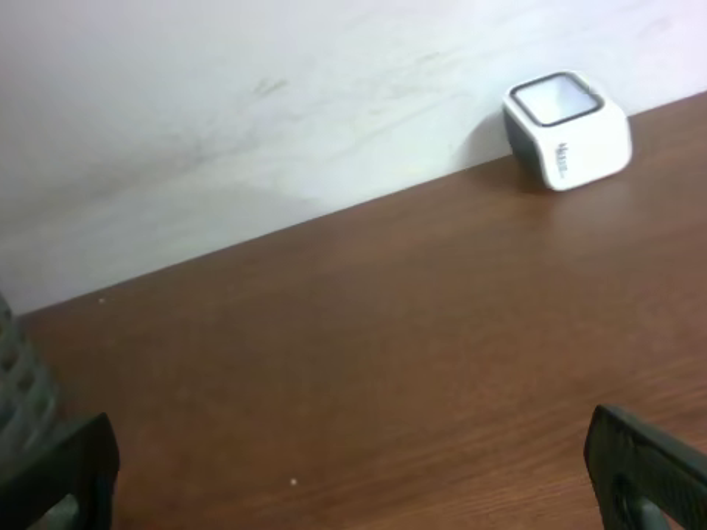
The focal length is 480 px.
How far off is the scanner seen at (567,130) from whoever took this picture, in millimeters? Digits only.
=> 470
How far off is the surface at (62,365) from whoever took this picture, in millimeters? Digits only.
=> 515
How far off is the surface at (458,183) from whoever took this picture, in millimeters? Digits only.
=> 587
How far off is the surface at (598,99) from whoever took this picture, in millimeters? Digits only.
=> 487
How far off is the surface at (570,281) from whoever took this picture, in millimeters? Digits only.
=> 374
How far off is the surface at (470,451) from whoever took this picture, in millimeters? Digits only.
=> 278
